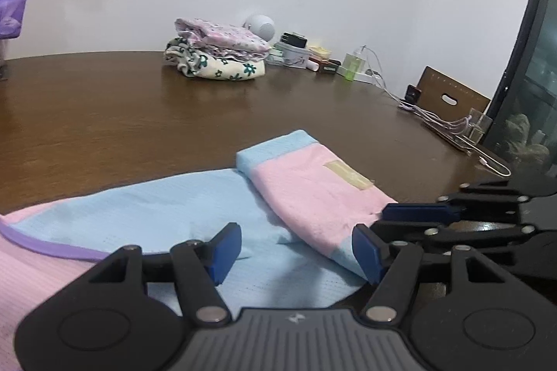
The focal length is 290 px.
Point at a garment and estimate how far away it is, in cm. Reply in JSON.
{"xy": [193, 61], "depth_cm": 45.1}
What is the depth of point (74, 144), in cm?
21.0
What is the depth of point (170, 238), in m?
0.165
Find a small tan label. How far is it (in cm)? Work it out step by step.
Pixel: (352, 177)
Endpoints: (330, 161), (368, 188)
Apparent size = sqrt((368 - 330)^2 + (188 - 161)^2) = 47 px
Actual size: about 4.2 cm
Depth = focal length * actual size / apparent size = 290 * 4.2 / 47 = 25.9 cm
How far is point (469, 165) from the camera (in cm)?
58.8
